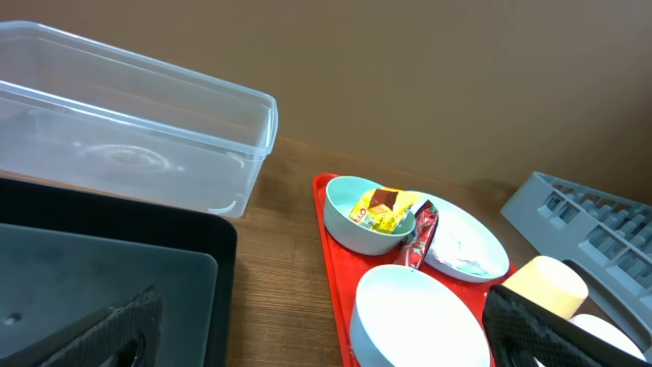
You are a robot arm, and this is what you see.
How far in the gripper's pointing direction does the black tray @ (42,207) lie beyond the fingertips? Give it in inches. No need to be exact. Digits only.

7

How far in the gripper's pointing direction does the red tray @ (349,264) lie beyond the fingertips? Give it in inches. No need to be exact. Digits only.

9

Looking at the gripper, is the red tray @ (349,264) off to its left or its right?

right

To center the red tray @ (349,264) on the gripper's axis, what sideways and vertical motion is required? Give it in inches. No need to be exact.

right by 1, down by 7

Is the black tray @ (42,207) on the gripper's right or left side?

left

